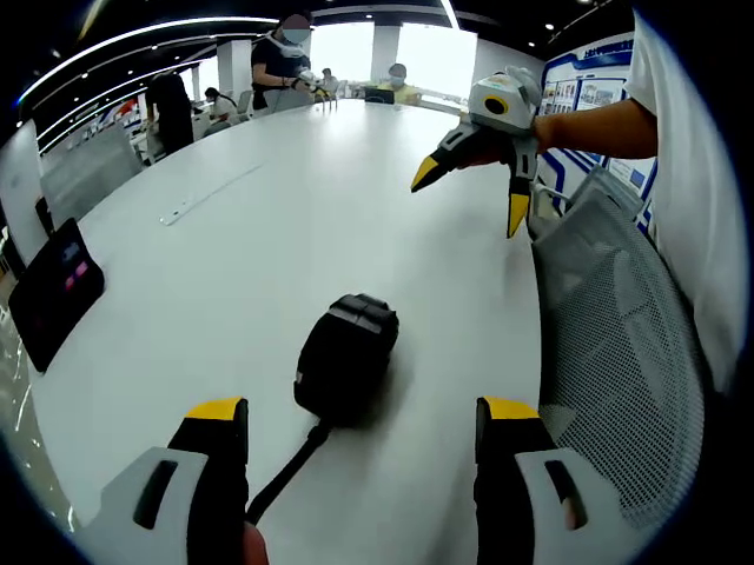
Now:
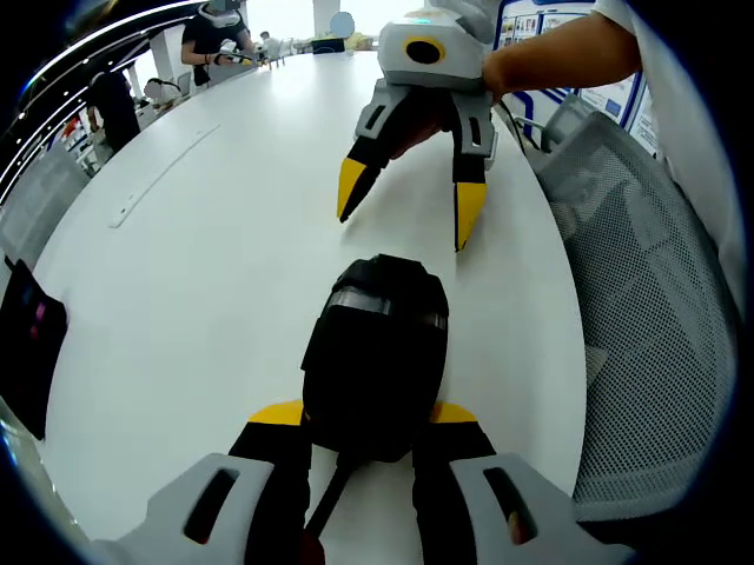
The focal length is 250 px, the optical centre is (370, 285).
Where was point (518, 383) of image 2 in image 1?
[468, 416]
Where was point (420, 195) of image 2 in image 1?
[420, 258]
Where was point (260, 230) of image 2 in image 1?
[291, 263]
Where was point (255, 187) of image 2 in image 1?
[292, 227]
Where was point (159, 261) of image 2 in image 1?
[204, 266]
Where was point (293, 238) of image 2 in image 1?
[315, 275]
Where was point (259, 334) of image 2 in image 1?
[275, 338]
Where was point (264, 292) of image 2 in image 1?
[285, 309]
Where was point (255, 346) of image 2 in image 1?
[269, 345]
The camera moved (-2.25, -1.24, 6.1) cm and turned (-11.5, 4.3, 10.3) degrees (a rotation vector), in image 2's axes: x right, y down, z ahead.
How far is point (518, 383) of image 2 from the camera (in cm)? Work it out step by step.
Match in image 1: (468, 416)
Lens distortion: too large to triangulate
Depth ≈ 15.4 cm
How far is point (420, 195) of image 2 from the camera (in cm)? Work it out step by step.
Match in image 1: (420, 258)
Lens distortion: small
Without the rotation = (420, 258) rotated by (11.5, -4.3, -10.3) degrees = (392, 199)
Shift in x = 392 − 420 = -28 px
Pixels from centre = 392 − 370 = 22 px
Depth = (focal length × move right − pixels from centre × move ahead) / shift = (250 × (-2.25) − 22 × 6.1) / (-28) = (-562.5 − 134.2) / (-28) = -696.7 / (-28) = 24.9 cm
